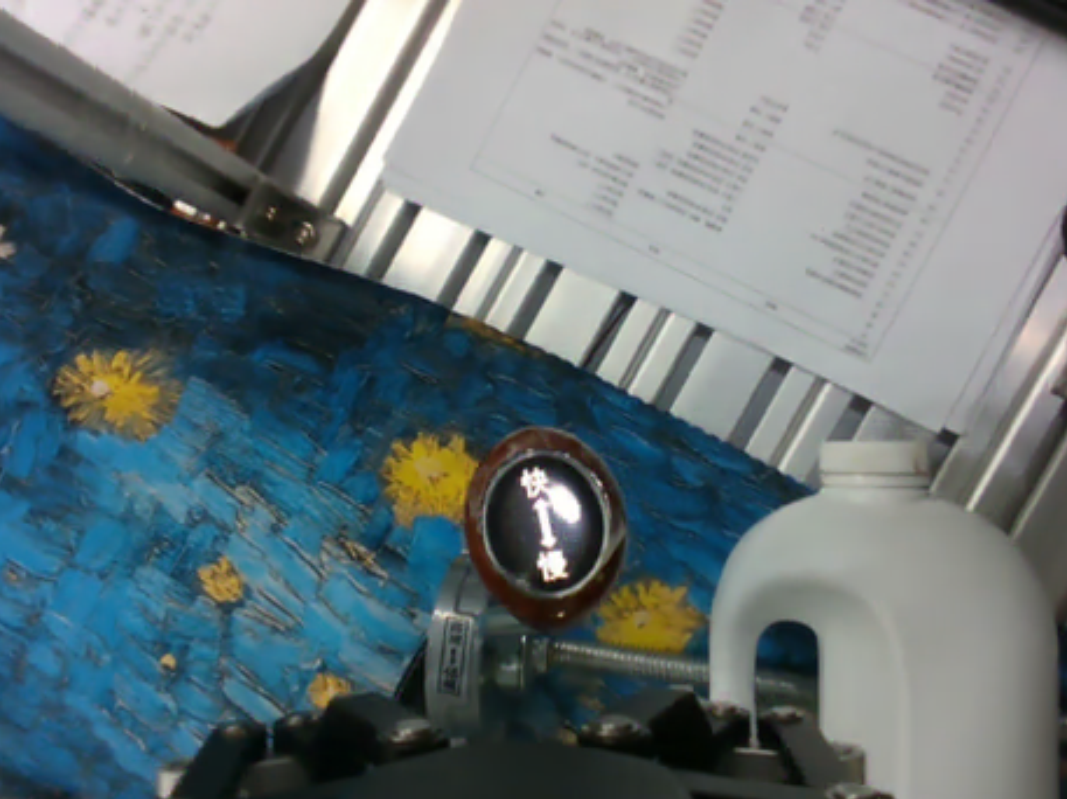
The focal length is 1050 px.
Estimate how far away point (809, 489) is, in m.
0.49
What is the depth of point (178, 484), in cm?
53.8
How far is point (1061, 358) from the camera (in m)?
0.47
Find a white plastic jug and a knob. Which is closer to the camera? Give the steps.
White plastic jug: at (869, 564), depth ≈ 37.8 cm
Knob: at (542, 515), depth ≈ 25.8 cm
Comparison: 25.8 < 37.8
Answer: knob
